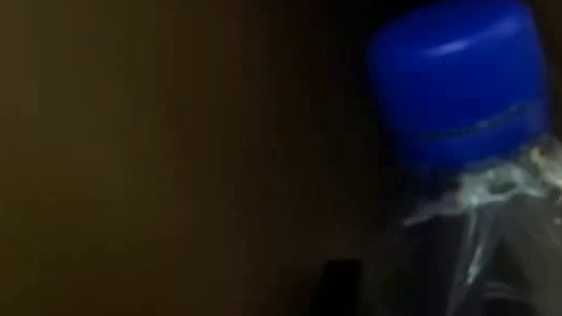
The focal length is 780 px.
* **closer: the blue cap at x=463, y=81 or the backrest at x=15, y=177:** the backrest
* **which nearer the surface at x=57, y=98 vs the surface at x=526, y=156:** the surface at x=57, y=98
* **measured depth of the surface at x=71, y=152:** 113 millimeters
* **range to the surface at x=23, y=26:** 108 millimeters
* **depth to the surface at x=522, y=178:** 138 millimeters
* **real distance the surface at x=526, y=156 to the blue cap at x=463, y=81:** 20 millimeters
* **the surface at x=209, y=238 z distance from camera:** 136 millimeters
